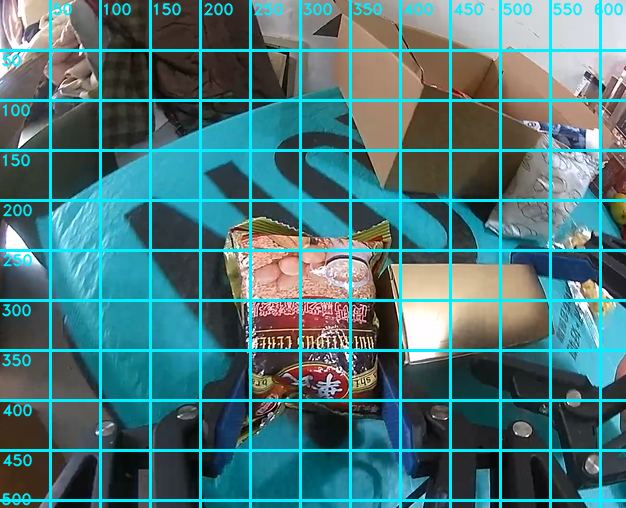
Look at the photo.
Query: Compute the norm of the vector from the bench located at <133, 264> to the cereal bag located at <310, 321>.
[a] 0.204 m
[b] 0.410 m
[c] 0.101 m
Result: c
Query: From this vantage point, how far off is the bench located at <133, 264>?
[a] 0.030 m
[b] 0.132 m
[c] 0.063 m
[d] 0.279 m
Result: b
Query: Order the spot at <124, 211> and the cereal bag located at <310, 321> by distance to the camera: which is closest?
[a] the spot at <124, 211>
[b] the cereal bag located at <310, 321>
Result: b
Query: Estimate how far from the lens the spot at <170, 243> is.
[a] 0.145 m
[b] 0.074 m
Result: a
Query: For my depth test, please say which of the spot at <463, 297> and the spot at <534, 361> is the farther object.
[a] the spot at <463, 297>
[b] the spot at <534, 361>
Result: b
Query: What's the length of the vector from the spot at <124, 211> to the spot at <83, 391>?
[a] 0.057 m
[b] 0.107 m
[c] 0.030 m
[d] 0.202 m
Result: b
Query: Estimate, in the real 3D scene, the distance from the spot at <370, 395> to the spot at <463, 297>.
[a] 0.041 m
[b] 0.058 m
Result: b
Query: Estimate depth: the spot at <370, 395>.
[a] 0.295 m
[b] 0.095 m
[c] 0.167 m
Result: b
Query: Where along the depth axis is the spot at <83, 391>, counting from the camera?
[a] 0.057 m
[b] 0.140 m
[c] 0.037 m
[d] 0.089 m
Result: d
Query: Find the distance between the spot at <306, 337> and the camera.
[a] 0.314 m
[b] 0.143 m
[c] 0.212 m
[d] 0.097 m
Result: d
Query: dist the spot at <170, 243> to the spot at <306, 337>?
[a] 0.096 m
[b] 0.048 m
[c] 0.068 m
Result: a
